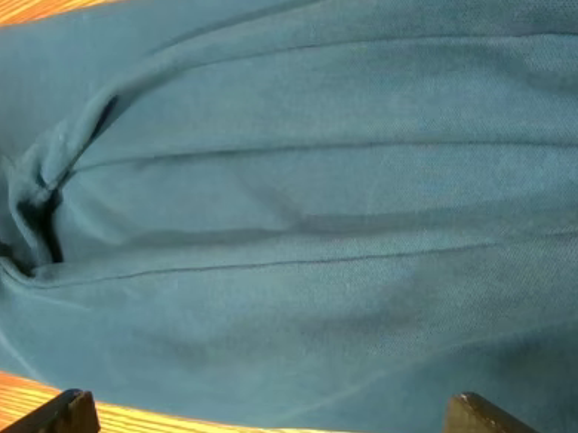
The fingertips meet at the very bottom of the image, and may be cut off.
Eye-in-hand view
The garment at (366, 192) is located 16.2 centimetres from the end effector's fingertips.
